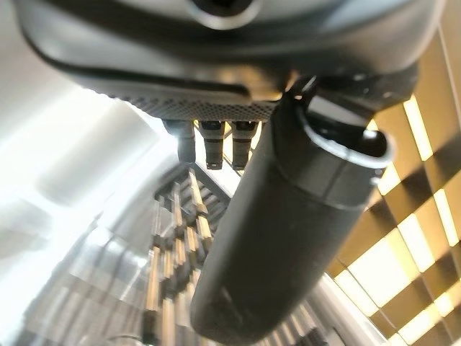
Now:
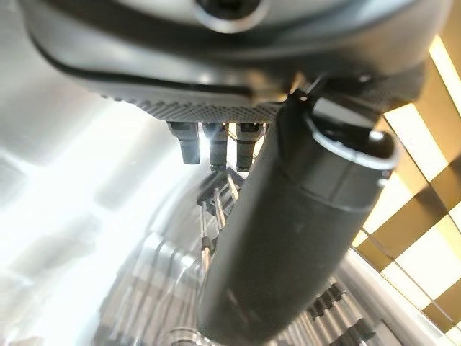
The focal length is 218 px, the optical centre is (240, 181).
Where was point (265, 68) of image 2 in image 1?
on the gripper
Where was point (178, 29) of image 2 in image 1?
on the gripper
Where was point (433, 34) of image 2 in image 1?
on the gripper
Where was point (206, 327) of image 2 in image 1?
on the gripper
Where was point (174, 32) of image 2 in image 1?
on the gripper
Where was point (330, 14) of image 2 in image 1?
on the gripper
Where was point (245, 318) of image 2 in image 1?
on the gripper
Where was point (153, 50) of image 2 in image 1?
on the gripper
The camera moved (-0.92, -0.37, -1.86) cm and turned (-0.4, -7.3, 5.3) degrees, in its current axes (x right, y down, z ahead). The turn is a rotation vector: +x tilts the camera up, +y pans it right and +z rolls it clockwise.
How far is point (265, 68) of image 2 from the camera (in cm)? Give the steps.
In image 1: it moves with the camera, so can't triangulate
Depth by eye: about 4.8 cm
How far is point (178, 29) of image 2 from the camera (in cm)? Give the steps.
In image 1: it moves with the camera, so can't triangulate
Depth by eye: about 4.2 cm
